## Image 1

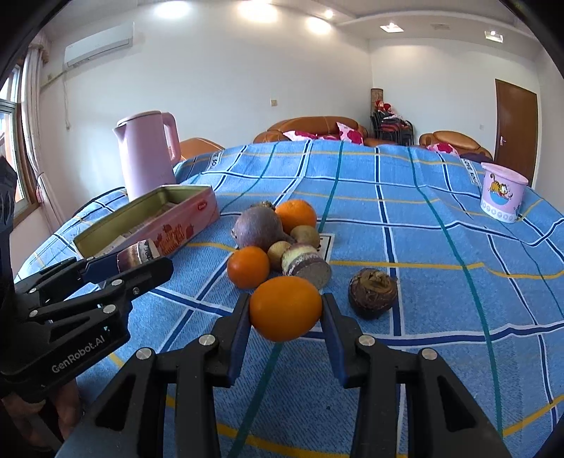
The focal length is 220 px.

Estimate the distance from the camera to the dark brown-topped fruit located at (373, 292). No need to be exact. Approximately 13 cm
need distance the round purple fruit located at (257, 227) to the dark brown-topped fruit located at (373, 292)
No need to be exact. Approximately 11 cm
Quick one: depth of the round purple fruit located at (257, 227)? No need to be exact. Approximately 19 cm
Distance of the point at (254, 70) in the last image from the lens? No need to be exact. Approximately 205 cm
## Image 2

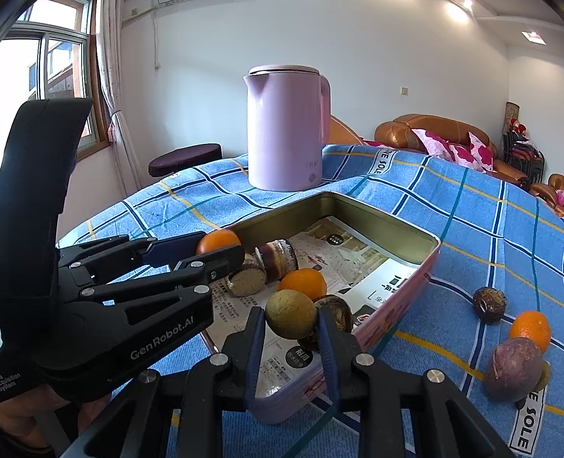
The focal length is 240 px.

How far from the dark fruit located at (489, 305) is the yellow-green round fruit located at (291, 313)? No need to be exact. Approximately 18 cm
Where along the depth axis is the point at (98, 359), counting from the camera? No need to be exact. Approximately 5 cm
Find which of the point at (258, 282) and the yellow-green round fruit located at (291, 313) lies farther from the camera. The point at (258, 282)
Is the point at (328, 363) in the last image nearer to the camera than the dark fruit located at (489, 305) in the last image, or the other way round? The point at (328, 363) in the last image
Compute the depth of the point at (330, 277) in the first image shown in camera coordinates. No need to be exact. Approximately 18 cm
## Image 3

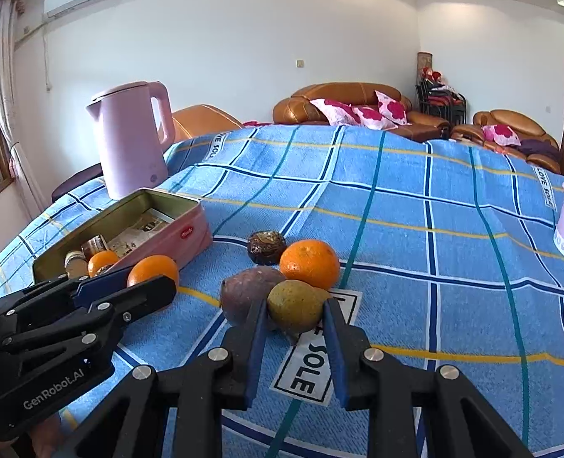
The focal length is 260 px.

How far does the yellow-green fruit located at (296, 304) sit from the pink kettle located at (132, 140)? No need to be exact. Approximately 44 cm
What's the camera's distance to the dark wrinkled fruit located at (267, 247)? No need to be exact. Approximately 23 cm
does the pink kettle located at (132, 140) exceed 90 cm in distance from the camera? No
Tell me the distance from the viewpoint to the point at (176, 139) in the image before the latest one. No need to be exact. Approximately 199 cm
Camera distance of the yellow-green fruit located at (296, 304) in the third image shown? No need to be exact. Approximately 11 cm
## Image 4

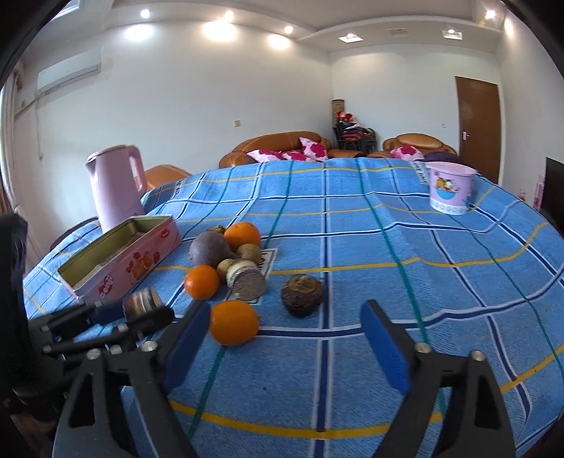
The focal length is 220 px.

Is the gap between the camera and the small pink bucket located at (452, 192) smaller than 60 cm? Yes
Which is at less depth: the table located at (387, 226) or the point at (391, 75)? The table located at (387, 226)
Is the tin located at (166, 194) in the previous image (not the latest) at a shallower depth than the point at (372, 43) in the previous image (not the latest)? Yes
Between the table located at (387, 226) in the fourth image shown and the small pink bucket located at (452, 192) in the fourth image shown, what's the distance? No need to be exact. Approximately 16 cm
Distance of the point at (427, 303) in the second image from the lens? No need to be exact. Approximately 17 cm
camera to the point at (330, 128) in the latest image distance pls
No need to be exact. Approximately 392 cm
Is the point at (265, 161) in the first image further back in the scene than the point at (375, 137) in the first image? No
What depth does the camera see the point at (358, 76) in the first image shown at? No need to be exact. Approximately 302 cm
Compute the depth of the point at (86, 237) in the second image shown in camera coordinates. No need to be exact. Approximately 28 cm
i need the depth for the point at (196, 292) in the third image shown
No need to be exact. Approximately 21 cm
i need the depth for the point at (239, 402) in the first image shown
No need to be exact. Approximately 10 cm
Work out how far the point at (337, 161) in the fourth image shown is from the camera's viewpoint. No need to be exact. Approximately 47 cm
